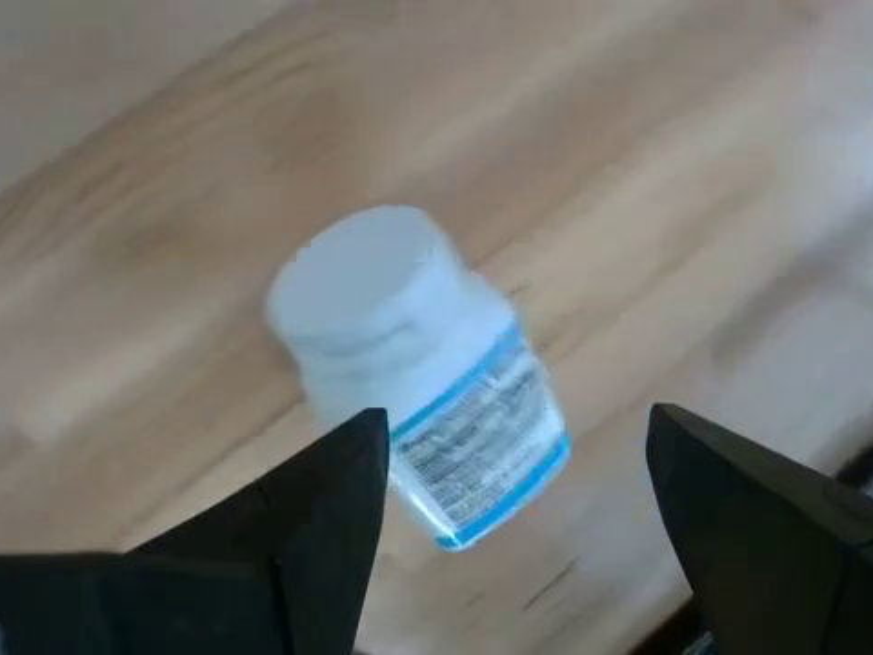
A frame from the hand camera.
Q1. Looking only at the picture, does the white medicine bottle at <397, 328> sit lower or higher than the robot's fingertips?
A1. In the picture, the white medicine bottle at <397, 328> appears higher than the robot's fingertips.

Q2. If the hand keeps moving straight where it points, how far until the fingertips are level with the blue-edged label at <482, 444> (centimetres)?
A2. Approx. 2.5 cm.

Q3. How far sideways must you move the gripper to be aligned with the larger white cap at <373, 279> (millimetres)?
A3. Roughly 29 mm to the left for the larger white cap at <373, 279>.

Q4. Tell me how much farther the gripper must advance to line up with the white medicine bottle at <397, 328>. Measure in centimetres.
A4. About 1.6 cm, forward only.

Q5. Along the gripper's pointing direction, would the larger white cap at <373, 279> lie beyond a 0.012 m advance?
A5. yes

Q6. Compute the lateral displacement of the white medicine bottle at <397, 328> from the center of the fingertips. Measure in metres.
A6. For the white medicine bottle at <397, 328>: 0.023 m to the left.

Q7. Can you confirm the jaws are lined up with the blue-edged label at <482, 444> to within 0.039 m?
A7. yes

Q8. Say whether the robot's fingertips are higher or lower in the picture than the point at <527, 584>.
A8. The robot's fingertips are higher in the picture.

